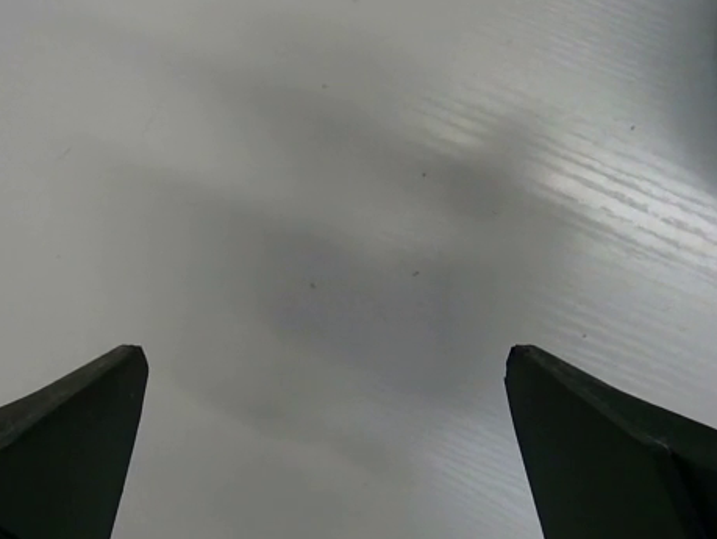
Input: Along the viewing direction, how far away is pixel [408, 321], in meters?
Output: 0.238 m or so.
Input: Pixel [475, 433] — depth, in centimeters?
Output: Approximately 23.9 cm.
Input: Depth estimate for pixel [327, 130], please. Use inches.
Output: Looks like 9.2 in.
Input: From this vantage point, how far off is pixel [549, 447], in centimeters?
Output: That's 12.4 cm.
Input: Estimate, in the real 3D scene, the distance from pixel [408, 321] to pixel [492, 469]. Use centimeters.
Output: Just about 6.7 cm.
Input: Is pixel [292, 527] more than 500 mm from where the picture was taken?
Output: no
